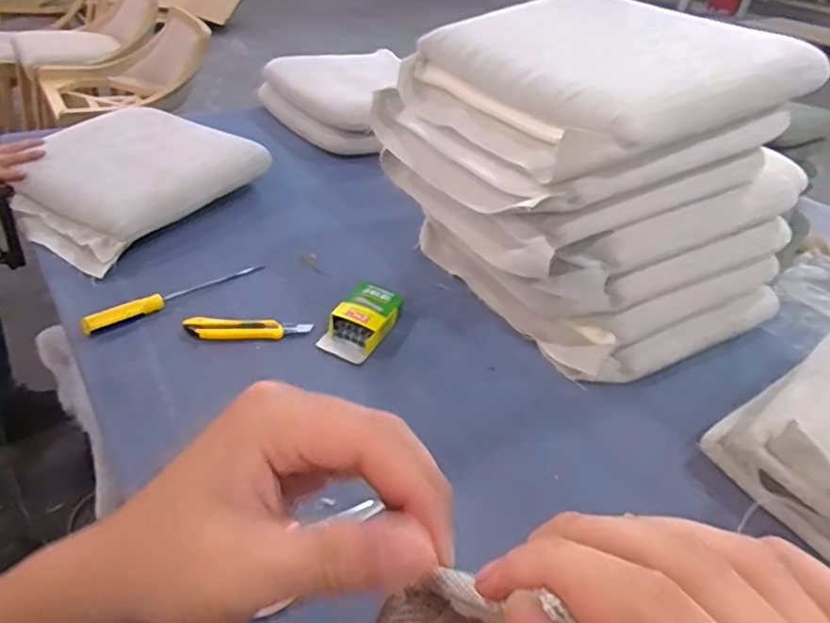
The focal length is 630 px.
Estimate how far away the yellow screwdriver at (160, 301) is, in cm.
96.3
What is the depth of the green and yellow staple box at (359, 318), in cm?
95.0
